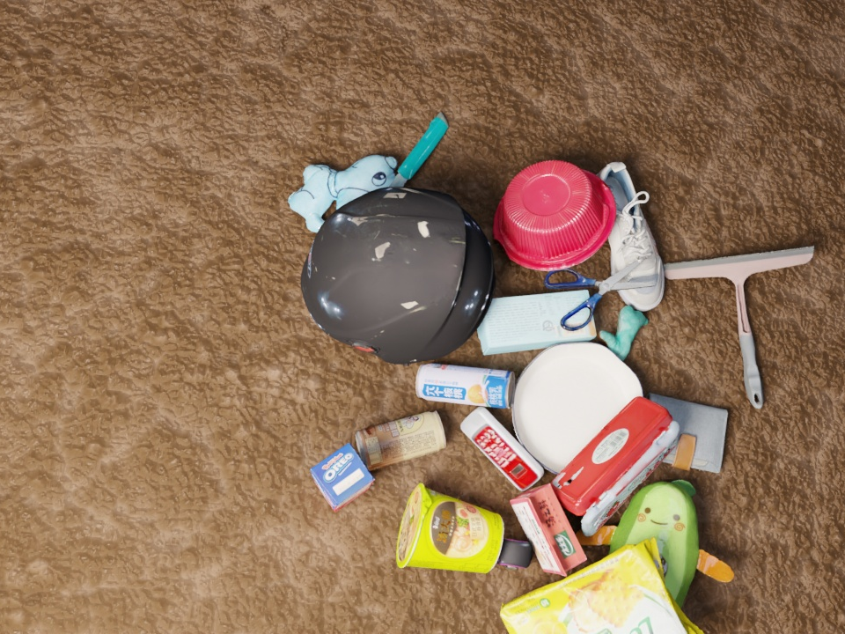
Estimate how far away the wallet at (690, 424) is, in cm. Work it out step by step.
Edge pixels: (649, 398), (728, 415)
Physical size ≈ 12.3 cm
Size in pixels = √((728 - 649)² + (415 - 398)²) = 81 px
Focal length ≈ 810 px
Distance = focal length × physical size / size in pixels = 810 × 12.3 / 81 = 123.0 cm
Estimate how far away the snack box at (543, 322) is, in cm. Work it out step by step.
Edge pixels: (477, 336), (593, 323)
Physical size ≈ 17.6 cm
Size in pixels = √((593 - 477)² + (336 - 323)²) = 117 px
Distance = focal length × physical size / size in pixels = 810 × 17.6 / 117 = 121.8 cm
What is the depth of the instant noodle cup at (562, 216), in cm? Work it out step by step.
Edge pixels: (494, 216), (615, 215)
Physical size ≈ 18.4 cm
Size in pixels = √((615 - 494)² + (216 - 215)²) = 121 px
Distance = focal length × physical size / size in pixels = 810 × 18.4 / 121 = 123.2 cm
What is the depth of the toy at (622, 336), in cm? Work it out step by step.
Edge pixels: (643, 312), (609, 348)
Physical size ≈ 7.6 cm
Size in pixels = √((643 - 609)² + (348 - 312)²) = 50 px
Distance = focal length × physical size / size in pixels = 810 × 7.6 / 50 = 123.1 cm
